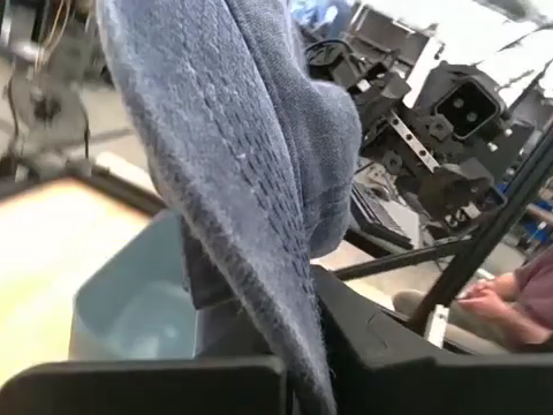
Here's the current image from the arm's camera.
[request] how far the surface at column 148, row 315 from the surface at column 115, row 286
Give it in millimeters. Format: JSON
[reply] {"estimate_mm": 87}
[request] How far is the surface at column 83, row 216 away from the surface at column 24, row 119? Give it in millimeters. Format: JSON
[reply] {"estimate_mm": 2307}
[request] From the viewpoint of this shot, is the surface at column 399, row 312 under 1600 mm away? Format: JSON
[reply] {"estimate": true}
[request] If I'm looking through this camera, how far away is the surface at column 115, row 286? Give it in millimeters. Format: JSON
[reply] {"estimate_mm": 424}
[request] Looking at this photo, what's the depth of the surface at column 24, row 119? Give it in millimeters. Format: JSON
[reply] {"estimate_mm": 2389}
